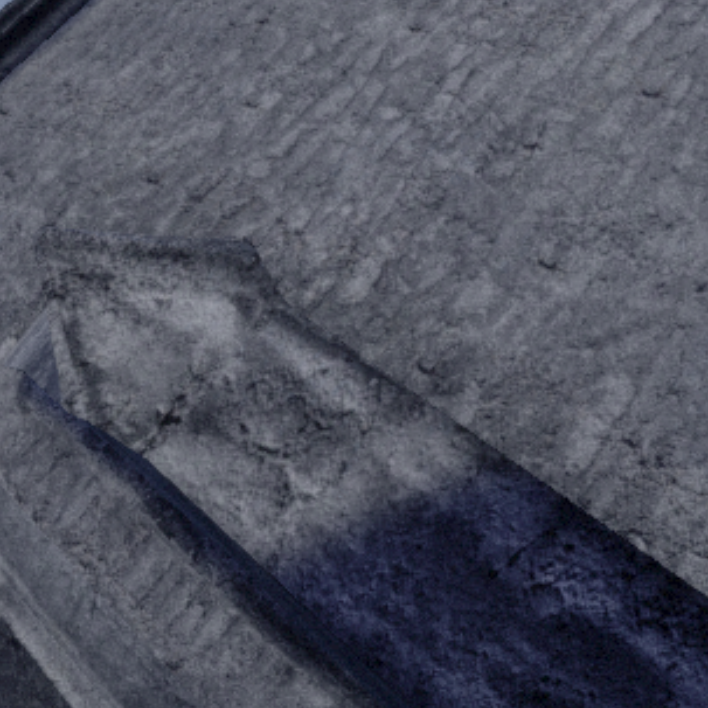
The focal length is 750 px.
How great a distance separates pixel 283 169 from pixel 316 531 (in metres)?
2.23

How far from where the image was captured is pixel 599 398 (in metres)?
2.94

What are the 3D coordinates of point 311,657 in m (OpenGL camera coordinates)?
(-0.17, -0.99, -2.66)

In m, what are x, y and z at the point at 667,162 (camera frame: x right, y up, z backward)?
(1.26, 0.81, -3.31)

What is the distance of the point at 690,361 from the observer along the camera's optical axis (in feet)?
9.76

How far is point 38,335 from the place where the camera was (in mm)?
2802

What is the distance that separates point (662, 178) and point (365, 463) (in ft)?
7.30

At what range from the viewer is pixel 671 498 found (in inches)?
110

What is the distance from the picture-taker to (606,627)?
154 cm

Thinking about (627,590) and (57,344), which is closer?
(627,590)

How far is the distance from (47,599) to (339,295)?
1.69m

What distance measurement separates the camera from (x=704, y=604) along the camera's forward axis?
5.11 feet

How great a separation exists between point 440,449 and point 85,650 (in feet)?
6.28

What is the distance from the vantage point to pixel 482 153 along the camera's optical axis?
11.2ft

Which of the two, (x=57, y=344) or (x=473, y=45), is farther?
(x=473, y=45)

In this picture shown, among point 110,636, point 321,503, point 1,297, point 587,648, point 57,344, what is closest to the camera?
point 587,648

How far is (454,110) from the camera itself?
11.5 feet

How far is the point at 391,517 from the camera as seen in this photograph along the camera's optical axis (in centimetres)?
164

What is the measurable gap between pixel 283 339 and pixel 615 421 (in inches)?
60.5

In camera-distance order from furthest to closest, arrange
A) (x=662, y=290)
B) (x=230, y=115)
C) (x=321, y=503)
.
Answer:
(x=230, y=115), (x=662, y=290), (x=321, y=503)

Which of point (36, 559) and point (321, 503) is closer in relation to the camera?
point (321, 503)

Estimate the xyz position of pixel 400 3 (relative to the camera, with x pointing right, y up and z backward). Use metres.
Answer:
(0.24, 1.84, -3.83)

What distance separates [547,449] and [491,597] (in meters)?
1.38
